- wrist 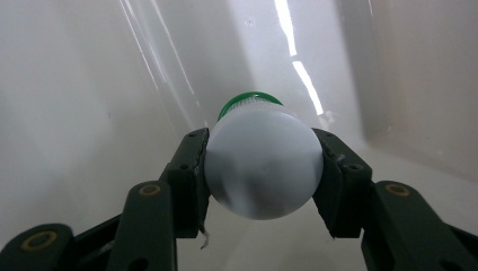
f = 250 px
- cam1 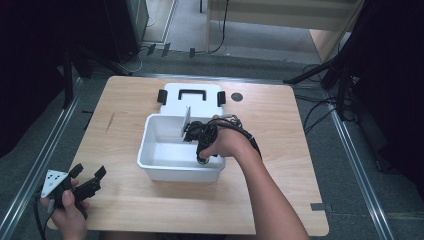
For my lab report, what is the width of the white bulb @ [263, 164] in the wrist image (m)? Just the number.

0.04

